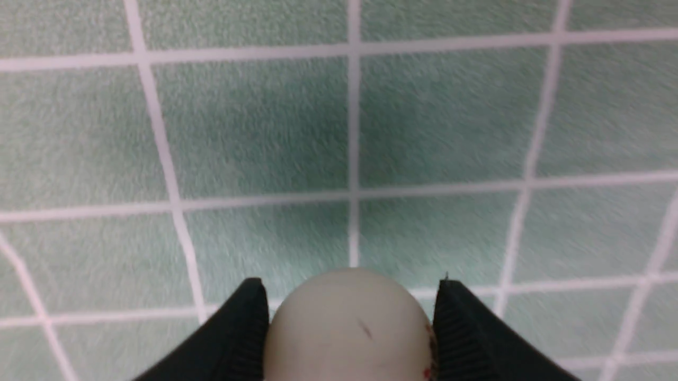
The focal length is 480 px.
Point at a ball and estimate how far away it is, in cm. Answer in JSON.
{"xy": [351, 332], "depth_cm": 9.1}
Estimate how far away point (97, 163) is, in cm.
10.4
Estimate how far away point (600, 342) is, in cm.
13.5
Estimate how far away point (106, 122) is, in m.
0.100
